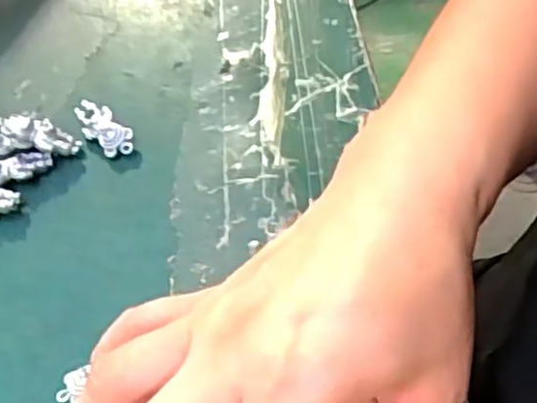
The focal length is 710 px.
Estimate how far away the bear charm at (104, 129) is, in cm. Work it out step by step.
Opposite edges: (78, 106), (130, 155)
Physical size: about 3.1 cm
Size in pixels = sqrt((130 - 78)^2 + (155 - 106)^2) = 71 px
Depth = focal length * physical size / size in pixels = 710 * 3.1 / 71 = 31.0 cm
